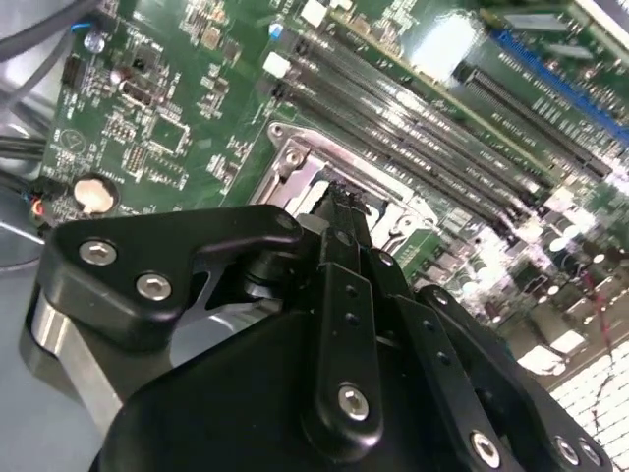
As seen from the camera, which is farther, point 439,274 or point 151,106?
point 439,274

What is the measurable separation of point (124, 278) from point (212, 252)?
23mm

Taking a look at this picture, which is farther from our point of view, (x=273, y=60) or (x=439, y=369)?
(x=273, y=60)

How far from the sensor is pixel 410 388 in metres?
0.079

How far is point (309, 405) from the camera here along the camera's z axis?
2.46 inches

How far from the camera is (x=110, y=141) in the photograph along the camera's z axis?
192 mm

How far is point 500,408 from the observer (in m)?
0.090

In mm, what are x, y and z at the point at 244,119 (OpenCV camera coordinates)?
(-32, -55, 185)

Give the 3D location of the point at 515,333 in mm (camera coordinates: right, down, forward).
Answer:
(125, 61, 238)

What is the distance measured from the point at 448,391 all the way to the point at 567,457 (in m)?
0.027

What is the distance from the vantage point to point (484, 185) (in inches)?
7.75

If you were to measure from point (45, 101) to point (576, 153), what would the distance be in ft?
0.859

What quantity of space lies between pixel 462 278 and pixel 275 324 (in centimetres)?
17.6

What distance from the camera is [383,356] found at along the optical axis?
8.7 centimetres

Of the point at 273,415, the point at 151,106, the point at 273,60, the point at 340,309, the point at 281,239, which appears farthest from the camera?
the point at 151,106

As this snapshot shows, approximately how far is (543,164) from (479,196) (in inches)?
1.33

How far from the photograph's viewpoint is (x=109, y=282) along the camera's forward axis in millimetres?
67

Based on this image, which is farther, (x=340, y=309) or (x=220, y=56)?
(x=220, y=56)

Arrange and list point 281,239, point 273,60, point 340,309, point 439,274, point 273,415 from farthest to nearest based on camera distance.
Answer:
point 439,274 → point 273,60 → point 281,239 → point 340,309 → point 273,415

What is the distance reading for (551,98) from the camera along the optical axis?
178mm

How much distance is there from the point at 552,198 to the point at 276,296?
0.154m

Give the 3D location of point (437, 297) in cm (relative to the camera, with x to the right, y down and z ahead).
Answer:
(3.7, 1.9, 11.6)

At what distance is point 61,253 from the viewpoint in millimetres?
67
